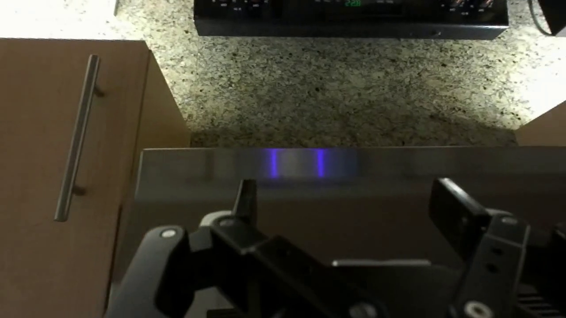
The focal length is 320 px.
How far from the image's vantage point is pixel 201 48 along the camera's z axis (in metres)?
0.836

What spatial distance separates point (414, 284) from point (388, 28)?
84.5 centimetres

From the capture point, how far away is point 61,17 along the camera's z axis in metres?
0.837

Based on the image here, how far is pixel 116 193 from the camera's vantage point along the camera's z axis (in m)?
0.387

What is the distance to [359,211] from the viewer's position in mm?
256

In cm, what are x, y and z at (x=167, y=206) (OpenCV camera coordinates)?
(-8.7, 3.4, 23.8)

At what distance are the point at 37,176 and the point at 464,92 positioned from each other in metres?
0.887

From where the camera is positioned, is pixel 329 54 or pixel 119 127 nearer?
pixel 119 127

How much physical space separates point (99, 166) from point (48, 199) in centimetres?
6.5

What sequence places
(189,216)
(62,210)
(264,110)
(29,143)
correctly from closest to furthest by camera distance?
(189,216) < (62,210) < (29,143) < (264,110)

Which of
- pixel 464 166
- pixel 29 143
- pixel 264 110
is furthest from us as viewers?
pixel 264 110

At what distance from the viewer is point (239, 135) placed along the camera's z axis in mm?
771

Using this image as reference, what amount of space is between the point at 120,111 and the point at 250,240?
39.1 centimetres

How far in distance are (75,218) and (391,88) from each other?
72.2 centimetres

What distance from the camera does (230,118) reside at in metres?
0.783

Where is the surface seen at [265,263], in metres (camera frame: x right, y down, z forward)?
(-0.005, 0.028, 0.088)

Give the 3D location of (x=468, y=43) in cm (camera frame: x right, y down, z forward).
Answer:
(48.8, -31.1, 86.5)

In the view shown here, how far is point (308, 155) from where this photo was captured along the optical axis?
0.857 ft

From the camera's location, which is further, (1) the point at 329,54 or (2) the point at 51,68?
(1) the point at 329,54

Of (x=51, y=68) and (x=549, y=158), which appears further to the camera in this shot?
(x=51, y=68)

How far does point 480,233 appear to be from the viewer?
0.122 m

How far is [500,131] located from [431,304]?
87.4 centimetres

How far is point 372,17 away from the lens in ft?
2.628
